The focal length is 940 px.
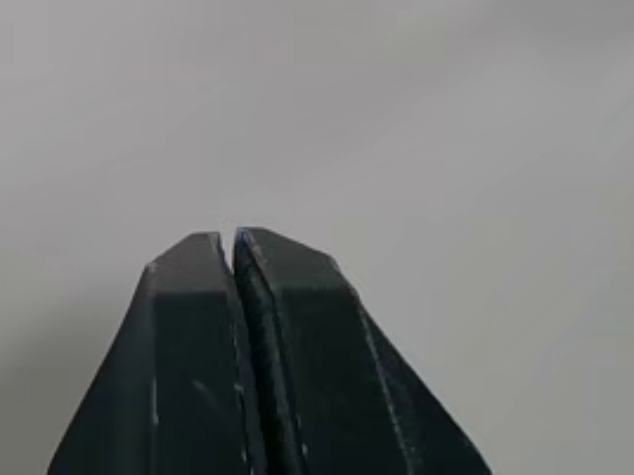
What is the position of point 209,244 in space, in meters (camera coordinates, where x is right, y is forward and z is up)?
(-0.011, 0.092, -0.001)

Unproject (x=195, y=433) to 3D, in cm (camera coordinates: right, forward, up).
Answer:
(-0.9, 6.6, -1.4)

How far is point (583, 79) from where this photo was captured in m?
0.140

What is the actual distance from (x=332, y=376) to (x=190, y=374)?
11mm

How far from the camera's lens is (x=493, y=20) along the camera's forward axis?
14.7 cm

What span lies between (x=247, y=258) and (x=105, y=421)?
0.025 metres

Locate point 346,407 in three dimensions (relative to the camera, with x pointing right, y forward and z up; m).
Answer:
(0.002, 0.069, -0.012)

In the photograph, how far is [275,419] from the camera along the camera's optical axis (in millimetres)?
69

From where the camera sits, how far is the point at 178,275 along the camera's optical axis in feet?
0.274

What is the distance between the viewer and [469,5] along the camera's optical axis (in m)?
0.149

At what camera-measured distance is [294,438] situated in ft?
0.217

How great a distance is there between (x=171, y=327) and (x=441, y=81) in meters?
0.080

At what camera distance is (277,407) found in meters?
0.069

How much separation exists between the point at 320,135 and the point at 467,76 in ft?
0.076

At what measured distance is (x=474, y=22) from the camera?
14.7 centimetres

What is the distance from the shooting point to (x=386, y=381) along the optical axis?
0.073 m
